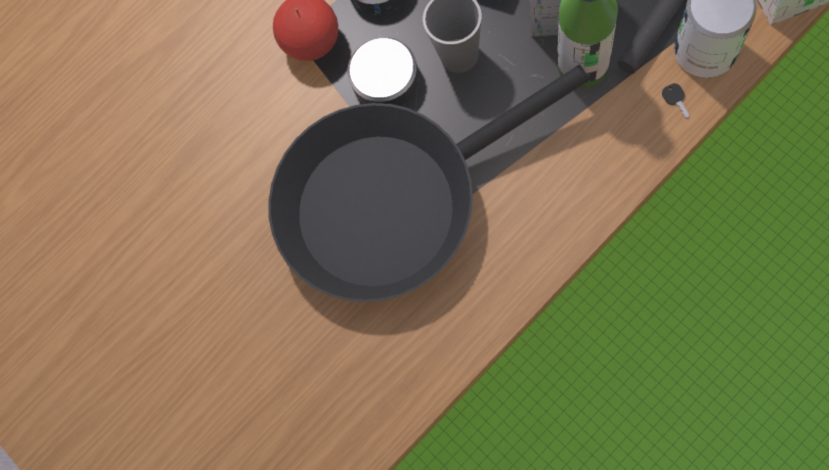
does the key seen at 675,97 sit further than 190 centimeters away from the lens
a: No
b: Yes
a: No
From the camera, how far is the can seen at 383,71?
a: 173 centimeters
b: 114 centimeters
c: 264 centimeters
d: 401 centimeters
b: 114 centimeters
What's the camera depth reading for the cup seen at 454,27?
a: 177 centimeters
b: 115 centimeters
b: 115 centimeters
